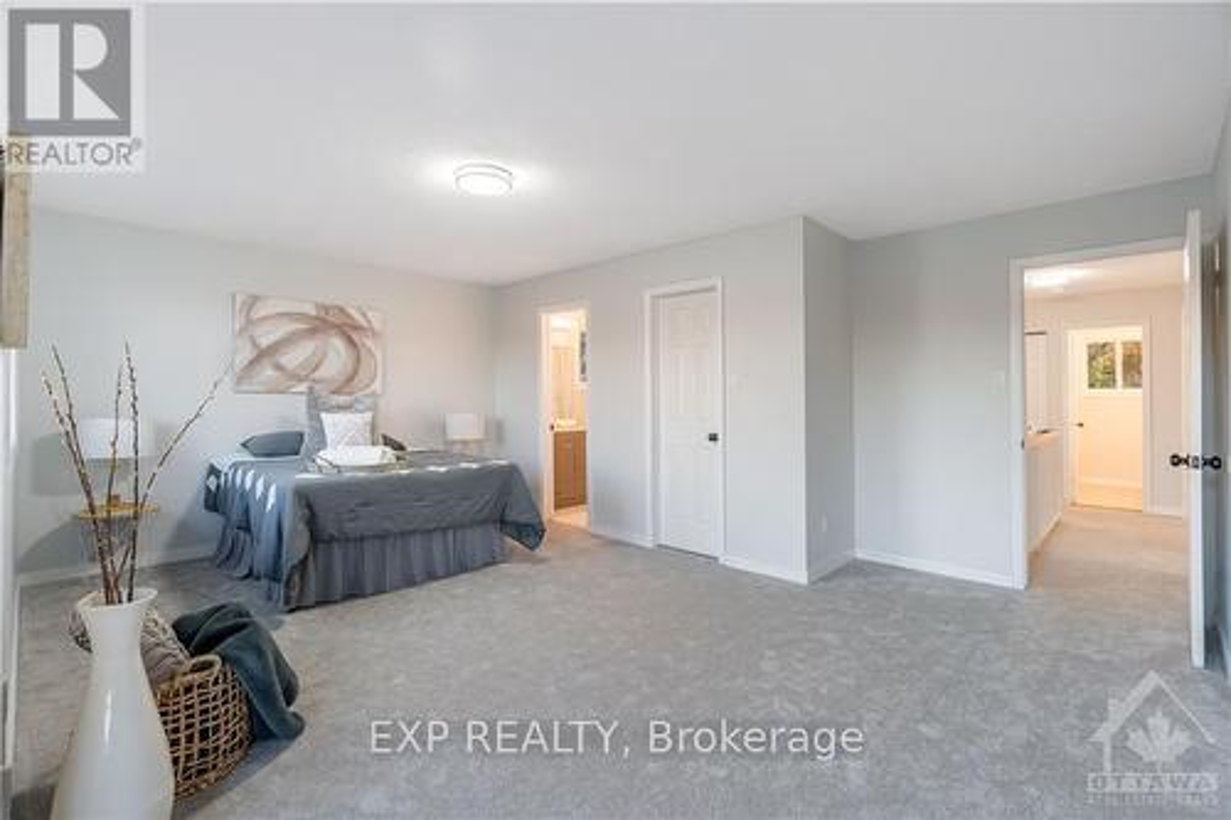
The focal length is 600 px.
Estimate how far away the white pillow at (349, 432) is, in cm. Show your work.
Edges: (323, 429), (373, 429)
Physical size: about 36.0 cm
Size in pixels = 373 - 323 = 50 px
Distance = focal length * physical size / size in pixels = 600 * 36.0 / 50 = 432.0 cm
